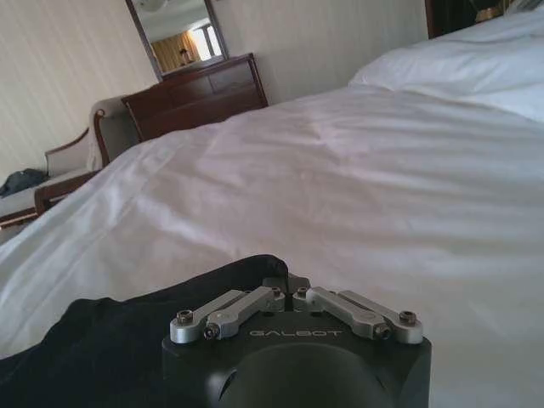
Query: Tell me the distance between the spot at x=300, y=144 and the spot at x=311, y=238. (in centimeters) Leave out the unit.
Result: 35.4
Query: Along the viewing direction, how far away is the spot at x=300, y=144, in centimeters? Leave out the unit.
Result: 65.7
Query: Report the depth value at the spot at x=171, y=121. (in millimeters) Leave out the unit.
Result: 2773
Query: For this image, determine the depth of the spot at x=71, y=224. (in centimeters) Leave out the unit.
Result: 64.3
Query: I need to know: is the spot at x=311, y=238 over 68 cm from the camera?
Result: No.
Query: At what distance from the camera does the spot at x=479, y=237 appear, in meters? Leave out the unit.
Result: 0.266
